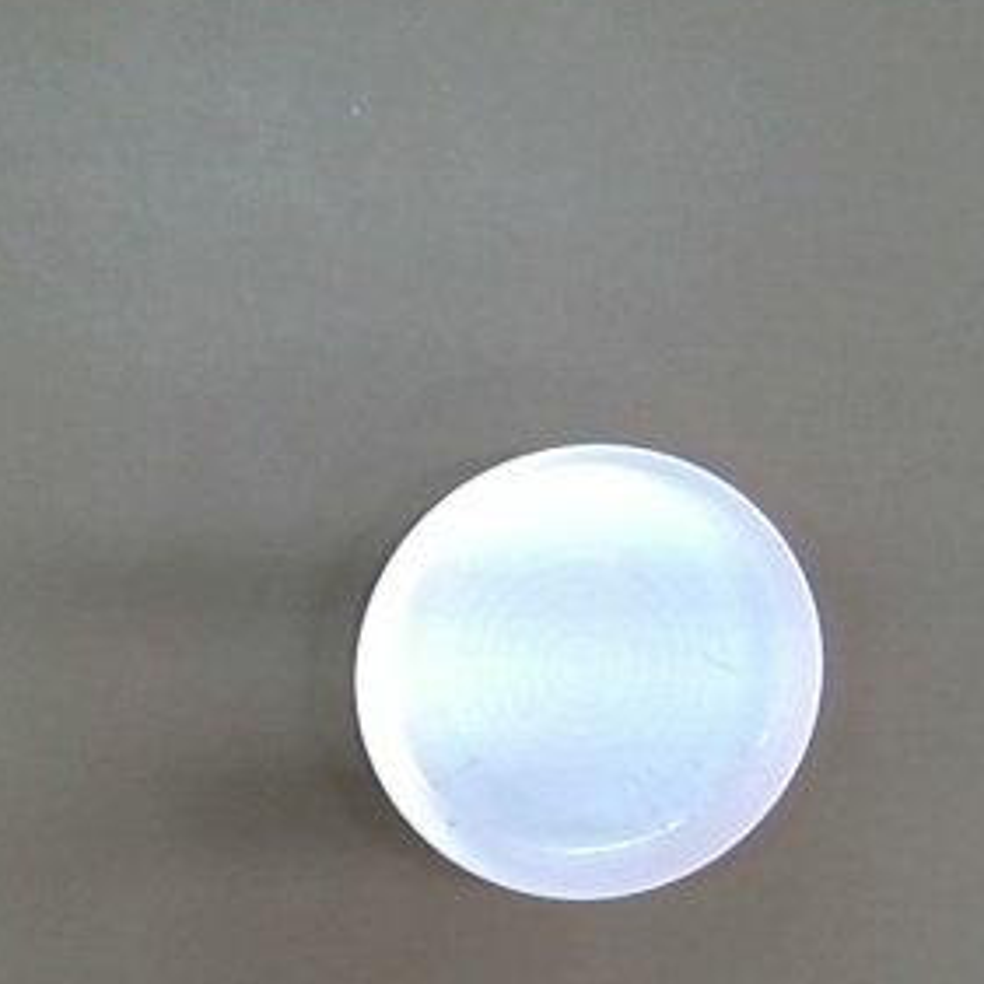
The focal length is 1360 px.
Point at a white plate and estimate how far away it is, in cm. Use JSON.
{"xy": [593, 632], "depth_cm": 54.8}
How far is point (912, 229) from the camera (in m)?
0.53
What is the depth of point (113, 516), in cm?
54.1
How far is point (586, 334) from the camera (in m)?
0.53
